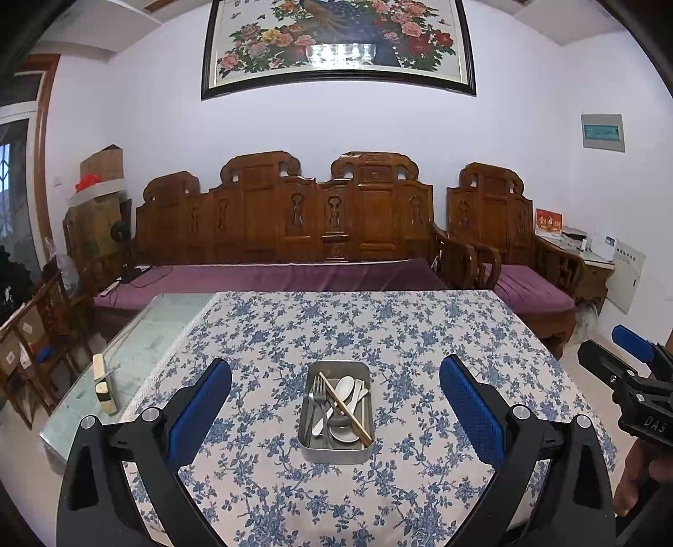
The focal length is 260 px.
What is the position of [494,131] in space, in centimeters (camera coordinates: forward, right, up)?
(125.5, 105.8, 103.3)

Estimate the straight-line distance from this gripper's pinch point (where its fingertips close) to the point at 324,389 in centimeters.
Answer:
40.6

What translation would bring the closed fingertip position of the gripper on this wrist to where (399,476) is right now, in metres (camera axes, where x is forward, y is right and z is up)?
(0.195, 0.103, -0.271)

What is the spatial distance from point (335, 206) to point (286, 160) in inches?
16.32

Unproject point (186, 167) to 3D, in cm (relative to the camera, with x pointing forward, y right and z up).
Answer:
(143.4, -103.8, 82.1)

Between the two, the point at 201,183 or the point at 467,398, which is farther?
the point at 201,183

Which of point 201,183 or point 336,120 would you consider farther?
point 201,183

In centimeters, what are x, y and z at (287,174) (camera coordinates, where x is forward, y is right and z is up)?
(144.5, -29.5, 67.4)

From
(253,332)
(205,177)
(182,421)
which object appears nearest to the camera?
(182,421)

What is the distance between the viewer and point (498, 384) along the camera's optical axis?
48.2cm

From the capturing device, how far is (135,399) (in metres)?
0.425

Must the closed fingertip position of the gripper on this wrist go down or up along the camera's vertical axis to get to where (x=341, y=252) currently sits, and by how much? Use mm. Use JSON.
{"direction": "up", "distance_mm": 235}

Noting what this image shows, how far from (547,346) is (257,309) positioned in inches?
56.56

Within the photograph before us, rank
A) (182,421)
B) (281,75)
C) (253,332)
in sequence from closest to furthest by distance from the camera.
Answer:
(182,421), (253,332), (281,75)

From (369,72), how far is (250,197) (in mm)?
1093

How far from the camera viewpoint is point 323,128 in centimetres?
134.3

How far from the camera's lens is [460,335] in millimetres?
666

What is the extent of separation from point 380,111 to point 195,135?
3.998 feet

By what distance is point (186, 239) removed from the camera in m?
1.528

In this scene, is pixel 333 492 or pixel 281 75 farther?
pixel 281 75

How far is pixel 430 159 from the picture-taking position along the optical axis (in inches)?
54.41

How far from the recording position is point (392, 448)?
1.241ft

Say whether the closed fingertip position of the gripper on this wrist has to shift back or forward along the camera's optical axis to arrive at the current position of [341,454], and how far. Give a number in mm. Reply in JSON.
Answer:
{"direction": "forward", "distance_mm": 207}

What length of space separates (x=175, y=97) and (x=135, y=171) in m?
0.650

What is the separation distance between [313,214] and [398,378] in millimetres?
1167

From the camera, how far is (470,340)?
0.638 meters

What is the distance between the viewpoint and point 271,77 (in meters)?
1.189
